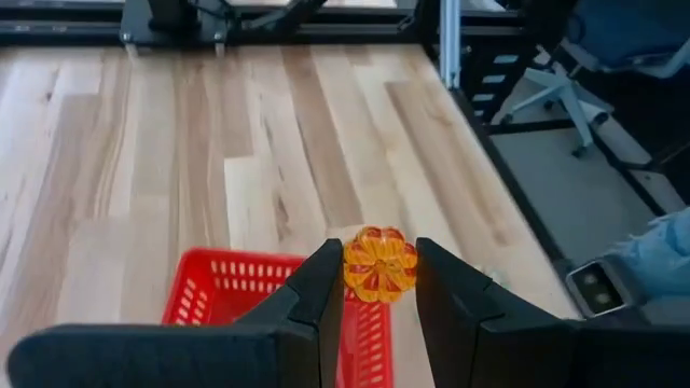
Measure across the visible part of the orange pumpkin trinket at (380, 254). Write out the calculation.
True size ≈ 2.3 cm
Edge pixels: (377, 301), (382, 227)
Apparent size = √((382 − 377)² + (301 − 227)²) = 74 px
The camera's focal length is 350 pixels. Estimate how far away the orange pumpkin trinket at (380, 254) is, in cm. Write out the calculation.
Depth = focal length × true size ÷ apparent size = 350 × 2.3 ÷ 74 = 10.9 cm
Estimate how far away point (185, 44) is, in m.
0.45
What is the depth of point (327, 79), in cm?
47.8
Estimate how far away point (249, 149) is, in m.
0.39
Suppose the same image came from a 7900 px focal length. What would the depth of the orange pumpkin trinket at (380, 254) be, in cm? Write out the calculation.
Depth = focal length × true size ÷ apparent size = 7900 × 2.3 ÷ 74 = 245.5 cm
